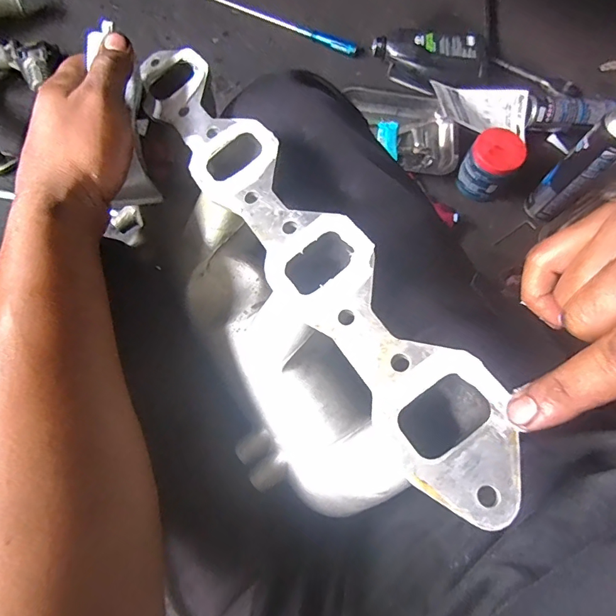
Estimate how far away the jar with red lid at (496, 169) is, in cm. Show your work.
Edges: (516, 134), (462, 194)
Physical size ≈ 15.2 cm
Apparent size = √((516 − 462)² + (194 − 134)²) = 81 px
Focal length ≈ 430 px
Depth = focal length × physical size / apparent size = 430 × 15.2 / 81 = 80.7 cm
